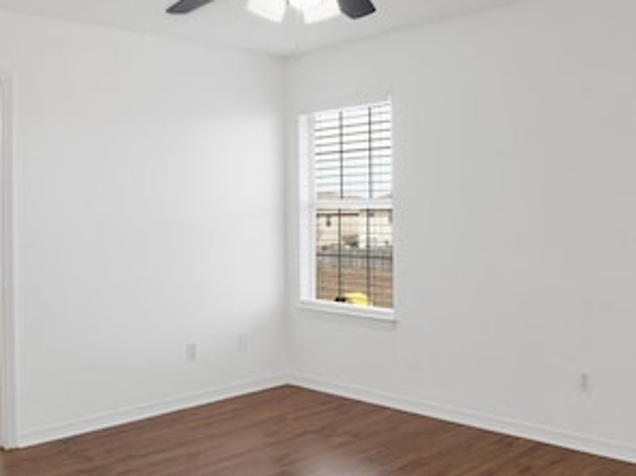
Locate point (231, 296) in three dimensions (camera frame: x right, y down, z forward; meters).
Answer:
(-0.65, 0.44, 5.49)

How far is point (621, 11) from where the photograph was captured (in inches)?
152

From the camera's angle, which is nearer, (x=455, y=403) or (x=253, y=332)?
(x=455, y=403)

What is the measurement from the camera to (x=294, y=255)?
5805mm

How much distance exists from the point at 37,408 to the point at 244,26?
2753 millimetres

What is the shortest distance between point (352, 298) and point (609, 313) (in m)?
2.07

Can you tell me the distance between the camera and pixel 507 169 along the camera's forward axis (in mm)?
4425

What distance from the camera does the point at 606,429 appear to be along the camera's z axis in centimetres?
406

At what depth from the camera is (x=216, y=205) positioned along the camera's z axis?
5.38 m

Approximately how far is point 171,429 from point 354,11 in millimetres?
2977

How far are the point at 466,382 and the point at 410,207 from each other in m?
1.22

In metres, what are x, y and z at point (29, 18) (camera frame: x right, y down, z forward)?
(-1.76, -1.35, 4.36)

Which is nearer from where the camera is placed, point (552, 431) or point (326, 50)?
point (552, 431)

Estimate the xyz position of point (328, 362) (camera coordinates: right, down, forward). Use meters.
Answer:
(0.08, 0.95, 5.57)

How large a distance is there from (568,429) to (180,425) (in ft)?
7.91

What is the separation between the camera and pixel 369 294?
18.0 ft

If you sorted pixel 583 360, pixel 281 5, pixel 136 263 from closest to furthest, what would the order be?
pixel 281 5 → pixel 583 360 → pixel 136 263

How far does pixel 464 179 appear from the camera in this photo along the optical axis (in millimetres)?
4644

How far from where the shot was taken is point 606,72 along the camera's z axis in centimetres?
396

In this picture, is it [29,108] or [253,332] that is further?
[253,332]

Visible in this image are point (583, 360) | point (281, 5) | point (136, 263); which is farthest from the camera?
point (136, 263)

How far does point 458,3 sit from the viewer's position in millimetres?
4271

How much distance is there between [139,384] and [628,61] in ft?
12.0
